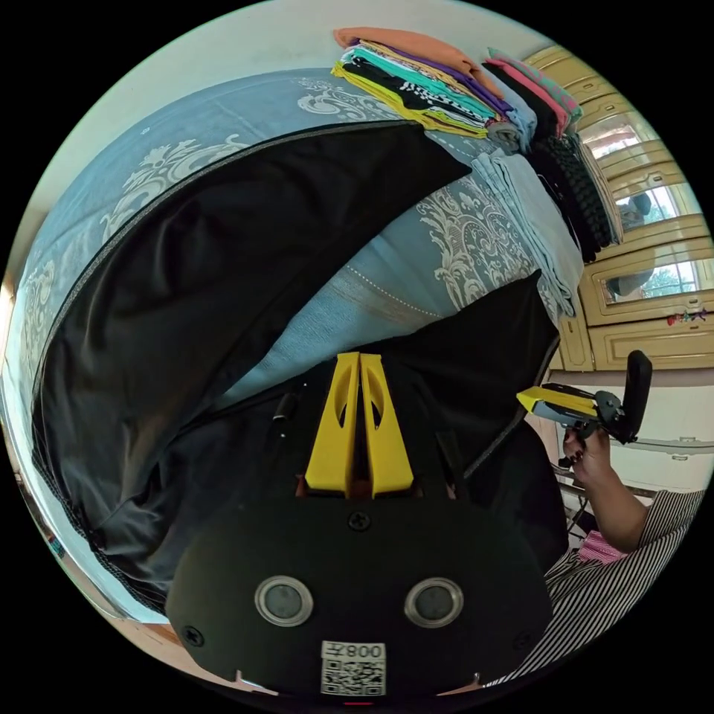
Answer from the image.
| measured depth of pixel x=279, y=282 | 7 in |
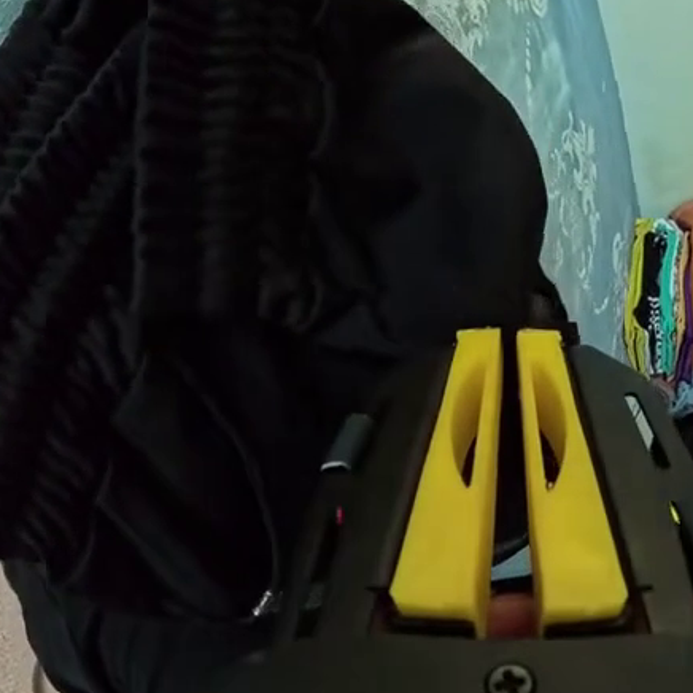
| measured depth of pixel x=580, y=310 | 26 in |
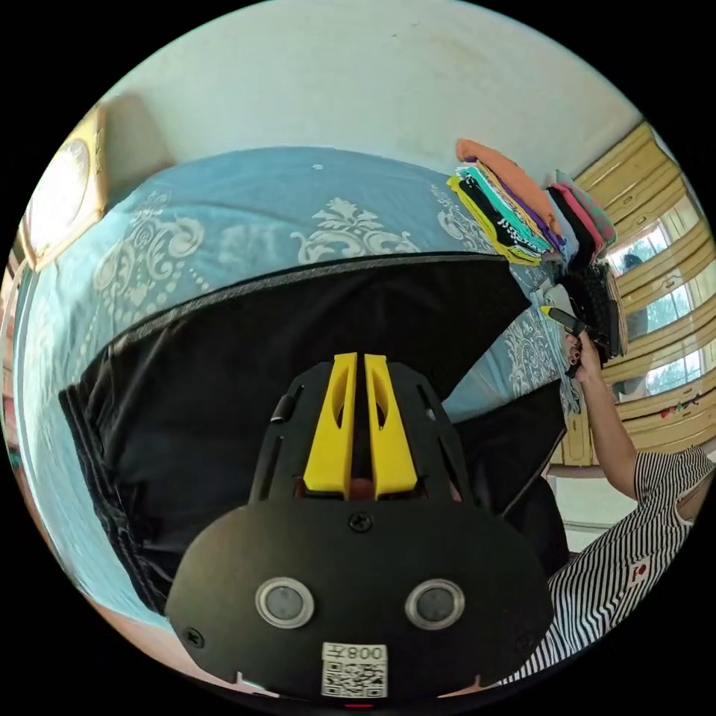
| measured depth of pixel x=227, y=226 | 11 in |
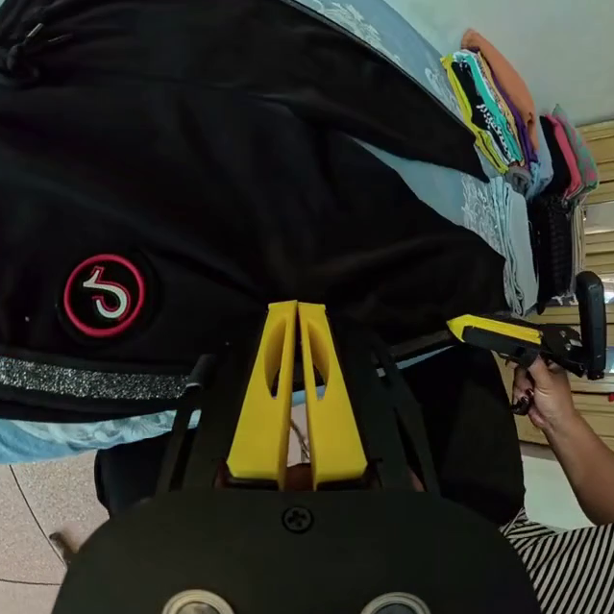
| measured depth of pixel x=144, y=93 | 6 in |
